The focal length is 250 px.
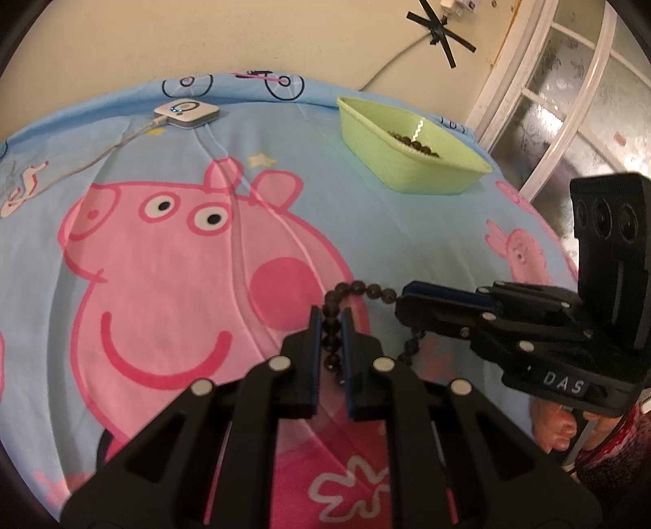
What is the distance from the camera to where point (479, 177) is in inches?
10.03

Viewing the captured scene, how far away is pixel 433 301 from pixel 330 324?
5.4 cm

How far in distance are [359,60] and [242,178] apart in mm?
373

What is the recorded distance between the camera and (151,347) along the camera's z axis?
96 mm

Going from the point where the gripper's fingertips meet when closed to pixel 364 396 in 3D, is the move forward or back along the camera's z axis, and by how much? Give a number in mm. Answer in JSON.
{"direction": "back", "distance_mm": 61}

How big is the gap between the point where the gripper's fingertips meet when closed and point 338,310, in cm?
0.9

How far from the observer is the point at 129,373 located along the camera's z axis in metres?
0.083

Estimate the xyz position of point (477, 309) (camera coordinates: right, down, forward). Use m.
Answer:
(0.074, 0.025, 0.107)

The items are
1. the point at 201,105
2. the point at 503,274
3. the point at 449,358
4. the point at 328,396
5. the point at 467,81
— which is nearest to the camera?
the point at 328,396

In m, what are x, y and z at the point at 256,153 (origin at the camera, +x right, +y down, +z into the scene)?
(-0.071, -0.104, 0.226)

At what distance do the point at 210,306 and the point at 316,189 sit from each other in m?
0.134

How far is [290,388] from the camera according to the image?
72 millimetres

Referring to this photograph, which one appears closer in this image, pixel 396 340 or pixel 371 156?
pixel 396 340

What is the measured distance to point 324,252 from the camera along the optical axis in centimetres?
16.7

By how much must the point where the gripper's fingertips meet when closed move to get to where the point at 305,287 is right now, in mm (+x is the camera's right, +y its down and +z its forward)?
(-13, -18, 15)

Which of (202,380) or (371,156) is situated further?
(371,156)

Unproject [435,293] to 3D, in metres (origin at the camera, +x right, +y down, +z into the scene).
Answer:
(0.056, 0.018, 0.123)

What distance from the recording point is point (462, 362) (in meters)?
0.136

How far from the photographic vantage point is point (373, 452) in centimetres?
9.3

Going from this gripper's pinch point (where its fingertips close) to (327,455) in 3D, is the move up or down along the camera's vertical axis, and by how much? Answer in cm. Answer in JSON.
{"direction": "down", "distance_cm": 5.5}

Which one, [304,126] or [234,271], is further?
[304,126]

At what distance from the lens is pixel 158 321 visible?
0.347ft

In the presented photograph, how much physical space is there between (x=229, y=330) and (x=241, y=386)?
5.5 centimetres

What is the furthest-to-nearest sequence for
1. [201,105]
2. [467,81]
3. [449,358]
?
1. [467,81]
2. [201,105]
3. [449,358]

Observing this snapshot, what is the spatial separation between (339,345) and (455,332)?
0.058 meters

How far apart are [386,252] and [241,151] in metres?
0.169

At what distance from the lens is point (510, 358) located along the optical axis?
0.248ft
